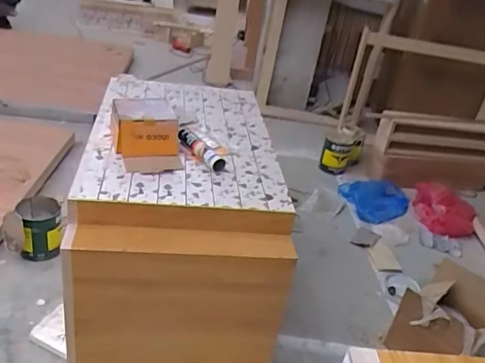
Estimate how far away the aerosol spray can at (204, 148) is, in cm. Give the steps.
Opposite edges: (178, 131), (223, 169)
Real size ≈ 18.3 cm
Size in the image = √((223 - 178)² + (169 - 131)²) = 59 px
Focal length ≈ 480 px
Depth = focal length × real size / size in the image = 480 × 18.3 / 59 = 148.9 cm
